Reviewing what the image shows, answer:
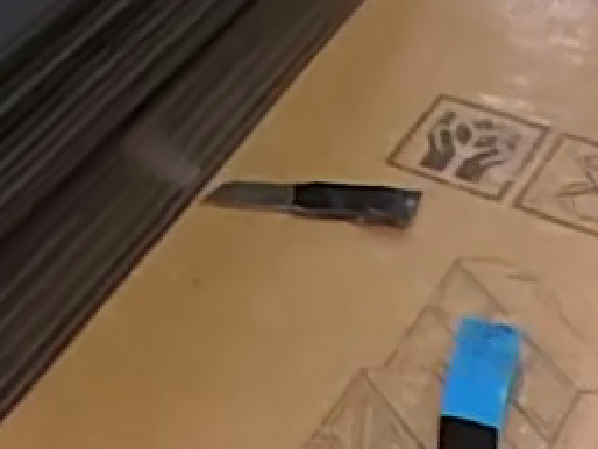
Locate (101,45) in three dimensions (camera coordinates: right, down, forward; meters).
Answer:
(-0.083, -0.075, 0.559)

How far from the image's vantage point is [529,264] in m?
0.611

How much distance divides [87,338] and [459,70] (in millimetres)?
253

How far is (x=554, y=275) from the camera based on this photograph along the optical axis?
1.987 ft

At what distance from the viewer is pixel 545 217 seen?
2.077 ft

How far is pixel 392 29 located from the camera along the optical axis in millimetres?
731

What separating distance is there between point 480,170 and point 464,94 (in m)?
0.056

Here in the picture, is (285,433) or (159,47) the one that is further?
(159,47)

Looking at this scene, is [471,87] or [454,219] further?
[471,87]

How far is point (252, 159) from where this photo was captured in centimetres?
64.9

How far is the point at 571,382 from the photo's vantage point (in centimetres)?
55.4

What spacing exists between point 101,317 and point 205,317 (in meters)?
0.046

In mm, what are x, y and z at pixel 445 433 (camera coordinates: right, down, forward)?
(57, 81, 519)

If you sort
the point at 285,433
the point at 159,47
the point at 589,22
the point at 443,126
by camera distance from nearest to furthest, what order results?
the point at 285,433 → the point at 159,47 → the point at 443,126 → the point at 589,22

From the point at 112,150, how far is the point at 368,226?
0.125 metres

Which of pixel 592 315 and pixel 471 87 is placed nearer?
pixel 592 315

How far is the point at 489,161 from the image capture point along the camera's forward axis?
66.2cm

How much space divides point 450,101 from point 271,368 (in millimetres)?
198

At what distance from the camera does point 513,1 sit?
0.778 meters

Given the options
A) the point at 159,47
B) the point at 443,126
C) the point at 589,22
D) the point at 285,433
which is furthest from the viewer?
the point at 589,22

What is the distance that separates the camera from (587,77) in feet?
2.374

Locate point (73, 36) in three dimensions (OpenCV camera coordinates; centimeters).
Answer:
(-9.1, -7.6, 53.8)

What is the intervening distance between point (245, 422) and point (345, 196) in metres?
0.134
